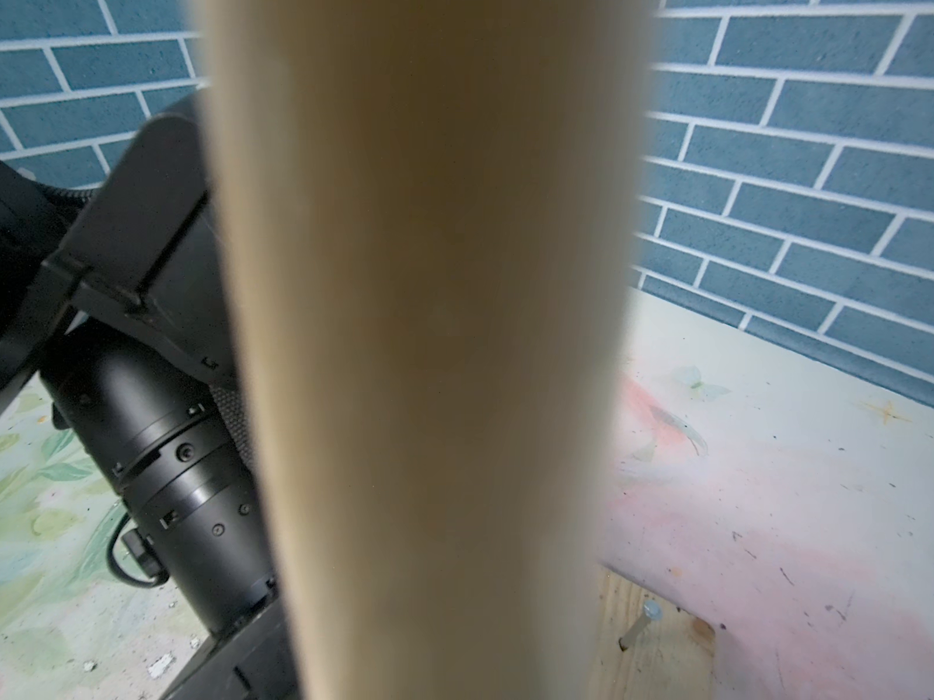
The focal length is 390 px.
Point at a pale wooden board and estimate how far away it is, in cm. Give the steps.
Location: (662, 669)
Edges: (598, 634), (713, 646)
Size in pixels = √((713 - 598)² + (646 - 634)²) = 116 px
Physical size ≈ 5.6 cm
Depth = focal length × physical size / size in pixels = 390 × 5.6 / 116 = 18.8 cm
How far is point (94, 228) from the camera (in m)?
0.10
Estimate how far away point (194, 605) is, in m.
0.12
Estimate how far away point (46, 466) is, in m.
0.34
